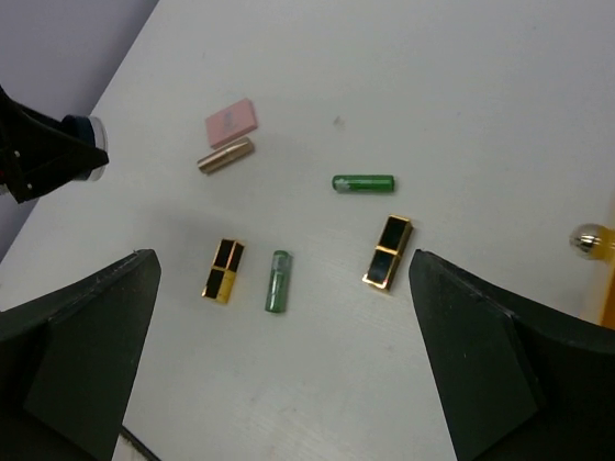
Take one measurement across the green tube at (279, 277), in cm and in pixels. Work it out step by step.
Actual size ≈ 7.0 cm
Endpoints: (274, 313), (284, 250)
Size in the image = √((284 - 274)² + (313 - 250)²) = 64 px
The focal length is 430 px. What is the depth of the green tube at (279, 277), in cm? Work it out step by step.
Distance from the camera = focal length · actual size / size in the image = 430 · 7.0 / 64 = 47.0 cm
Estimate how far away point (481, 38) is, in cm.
50.0
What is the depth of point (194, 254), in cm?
55.7
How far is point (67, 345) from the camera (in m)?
0.09
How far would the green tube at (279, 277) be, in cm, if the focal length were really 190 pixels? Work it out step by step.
Distance from the camera = focal length · actual size / size in the image = 190 · 7.0 / 64 = 20.8 cm
